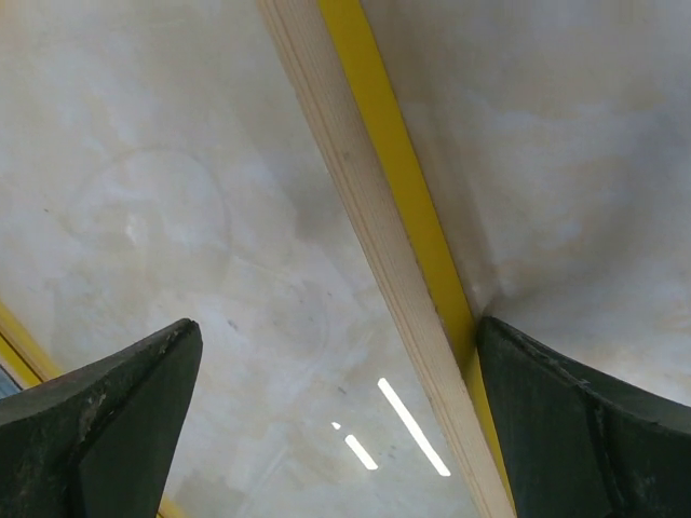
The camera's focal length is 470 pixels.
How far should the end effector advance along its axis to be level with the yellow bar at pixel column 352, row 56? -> 3.1 centimetres
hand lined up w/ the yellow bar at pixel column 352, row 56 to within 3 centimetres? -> no
